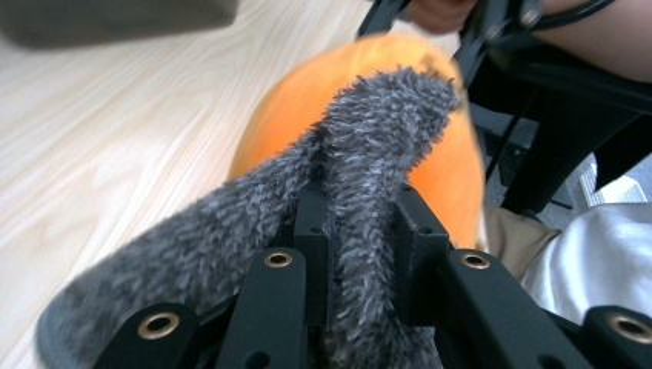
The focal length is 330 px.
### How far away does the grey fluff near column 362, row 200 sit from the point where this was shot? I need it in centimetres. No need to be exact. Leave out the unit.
9

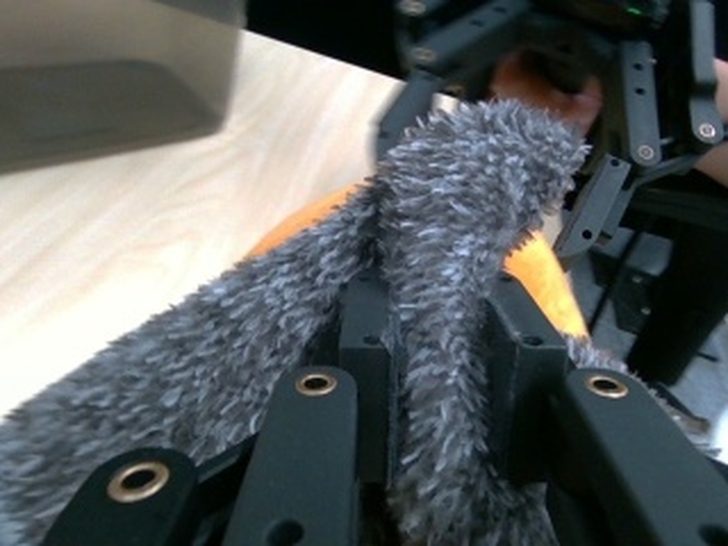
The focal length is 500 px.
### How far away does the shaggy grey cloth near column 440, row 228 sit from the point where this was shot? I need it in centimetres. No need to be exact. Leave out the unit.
9

